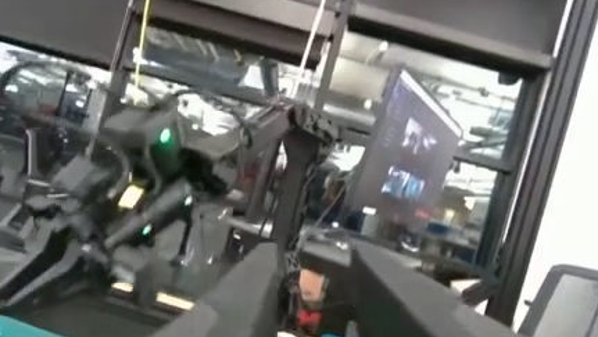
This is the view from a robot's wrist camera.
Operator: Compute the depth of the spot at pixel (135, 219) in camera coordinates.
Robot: 0.43 m
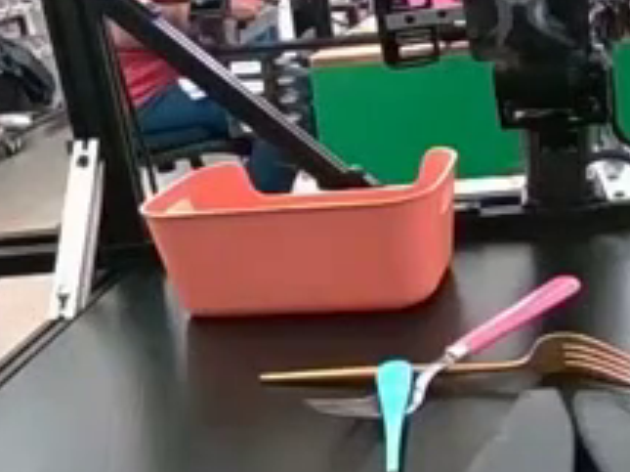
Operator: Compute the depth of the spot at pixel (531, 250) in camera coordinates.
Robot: 0.71 m
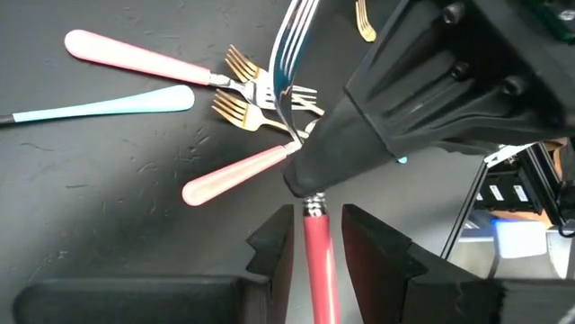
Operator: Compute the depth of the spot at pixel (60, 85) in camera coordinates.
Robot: 0.19 m
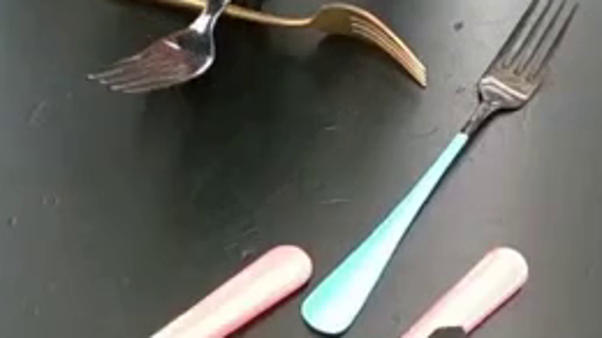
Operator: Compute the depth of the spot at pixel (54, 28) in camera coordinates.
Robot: 0.39 m
